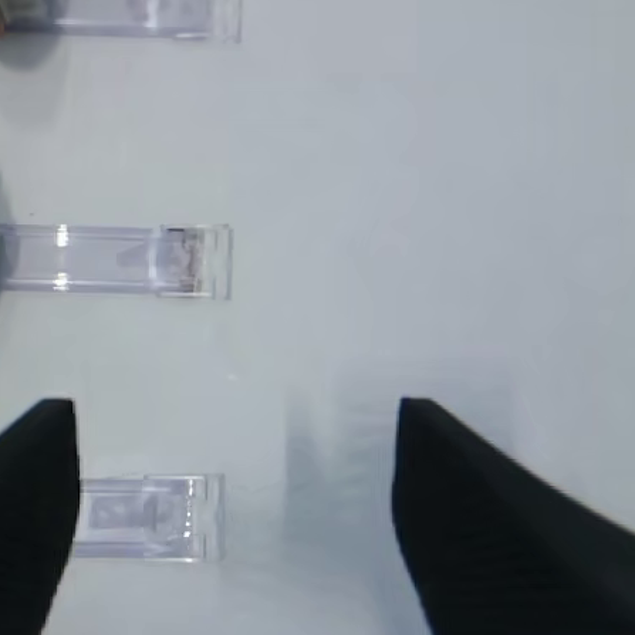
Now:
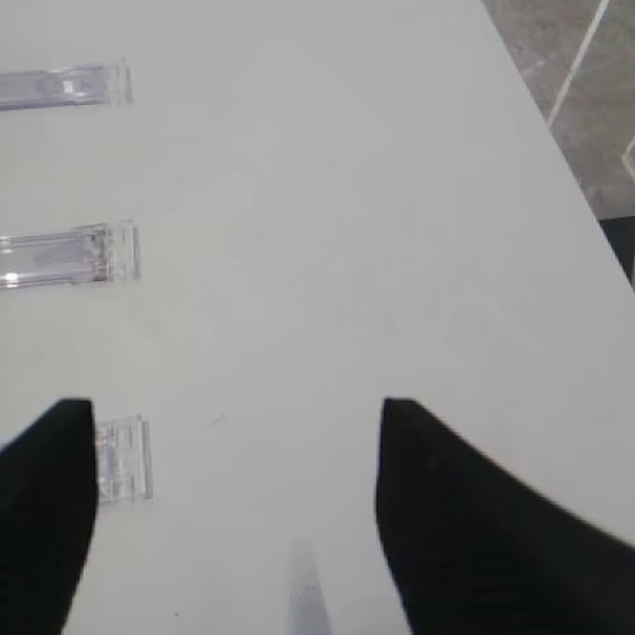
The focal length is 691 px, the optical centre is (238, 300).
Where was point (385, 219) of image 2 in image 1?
[516, 261]
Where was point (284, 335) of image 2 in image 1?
[379, 397]
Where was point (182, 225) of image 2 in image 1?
[282, 234]
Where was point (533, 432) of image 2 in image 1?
hidden
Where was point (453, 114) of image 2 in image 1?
[628, 118]
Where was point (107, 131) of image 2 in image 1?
[207, 85]
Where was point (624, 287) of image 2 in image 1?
out of view
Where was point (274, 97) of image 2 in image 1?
[413, 60]
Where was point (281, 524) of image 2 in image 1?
[348, 612]
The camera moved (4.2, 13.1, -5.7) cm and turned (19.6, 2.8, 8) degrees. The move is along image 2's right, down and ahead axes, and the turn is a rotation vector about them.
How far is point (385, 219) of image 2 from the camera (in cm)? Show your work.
In image 1: (516, 261)
Lens distortion: small
Corrected for the turn = (516, 261) rotated by (-19.6, -2.8, -8) degrees = (494, 463)
Disparity in y = 463 - 219 = 244 px
Pixels from centre = 463 - 300 = 163 px
Depth = (focal length * move down - pixels from centre * move ahead) / disparity = (691 * 13.1 - 163 * (-5.7)) / 244 = (9052.1 - (-929.1)) / 244 = 9981.2 / 244 = 40.9 cm
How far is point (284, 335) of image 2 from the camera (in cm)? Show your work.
In image 1: (379, 397)
Lens distortion: small
Corrected for the turn = (379, 397) rotated by (-19.6, -2.8, -8) degrees = (389, 636)
Disparity in y = 636 - 335 = 301 px
Pixels from centre = 636 - 300 = 336 px
Depth = (focal length * move down - pixels from centre * move ahead) / disparity = (691 * 13.1 - 336 * (-5.7)) / 301 = (9052.1 - (-1915.2)) / 301 = 10967.3 / 301 = 36.4 cm
